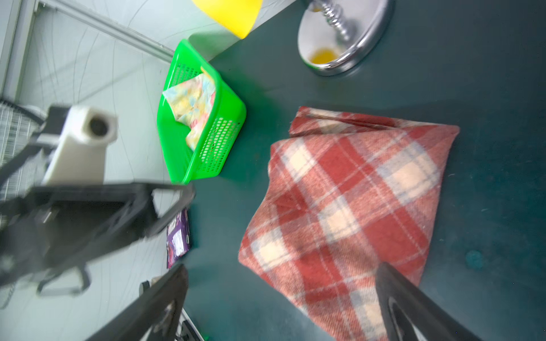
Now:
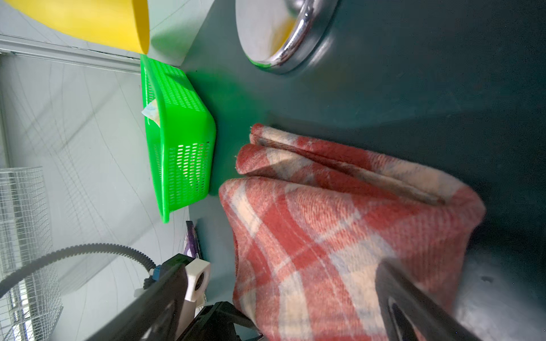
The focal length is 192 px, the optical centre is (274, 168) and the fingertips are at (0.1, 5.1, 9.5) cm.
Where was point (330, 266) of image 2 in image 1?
[375, 177]
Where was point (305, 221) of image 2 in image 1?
[364, 146]
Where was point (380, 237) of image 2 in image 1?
[416, 142]
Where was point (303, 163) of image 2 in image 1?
[348, 125]
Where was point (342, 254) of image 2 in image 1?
[387, 164]
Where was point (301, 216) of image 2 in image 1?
[361, 144]
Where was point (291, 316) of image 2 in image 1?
[338, 227]
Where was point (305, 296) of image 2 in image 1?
[350, 208]
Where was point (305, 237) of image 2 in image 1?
[360, 160]
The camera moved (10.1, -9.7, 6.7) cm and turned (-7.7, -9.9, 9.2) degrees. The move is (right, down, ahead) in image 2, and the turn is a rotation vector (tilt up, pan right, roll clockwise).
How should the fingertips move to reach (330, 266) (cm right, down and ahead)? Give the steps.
In image 1: (375, 177)
Lens distortion: small
Without the rotation = (375, 177) rotated by (7.7, 9.9, -9.2) degrees = (421, 129)
Shift in y = 129 - 266 = -137 px
Pixels from centre = 129 - 168 = -39 px
Depth = (focal length * move down - pixels from centre * move ahead) / shift = (192 * (-9.7) - (-39) * 6.7) / (-137) = (-1862.4 - (-261.3)) / (-137) = -1601.1 / (-137) = 11.7 cm
Right of the camera: about 3.4 cm
Down from the camera: about 5.6 cm
Offset = (right, down, depth) - fingertips = (3.4, 5.6, 11.7) - (0.1, 5.1, 9.5) = (3.3, 0.5, 2.2) cm
Would the fingertips close on that exact spot? no
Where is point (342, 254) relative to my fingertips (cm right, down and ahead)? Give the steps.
In image 1: (387, 164)
Lens distortion: small
Without the rotation = (387, 164) rotated by (7.7, 9.9, -9.2) degrees = (435, 112)
Shift in y = 112 - 254 = -142 px
Pixels from centre = 112 - 168 = -56 px
Depth = (focal length * move down - pixels from centre * move ahead) / shift = (192 * (-9.7) - (-56) * 6.7) / (-142) = (-1862.4 - (-375.2)) / (-142) = -1487.2 / (-142) = 10.5 cm
Right of the camera: about 3.7 cm
Down from the camera: about 4.4 cm
Offset = (right, down, depth) - fingertips = (3.7, 4.4, 10.5) - (0.1, 5.1, 9.5) = (3.6, -0.7, 1.0) cm
Would the fingertips close on that exact spot? maybe
